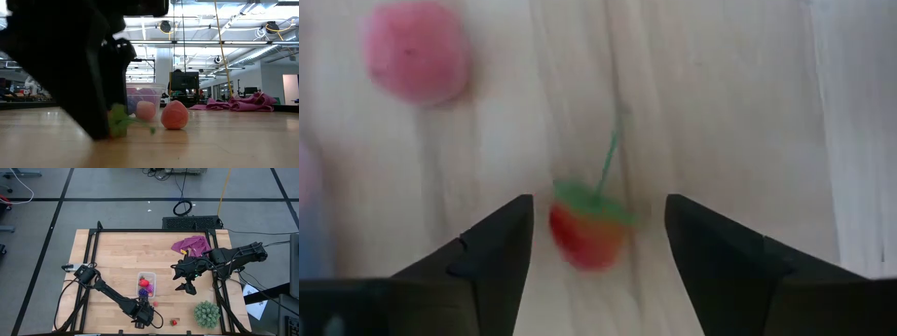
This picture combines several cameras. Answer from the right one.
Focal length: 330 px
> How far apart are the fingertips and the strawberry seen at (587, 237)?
0.011 meters
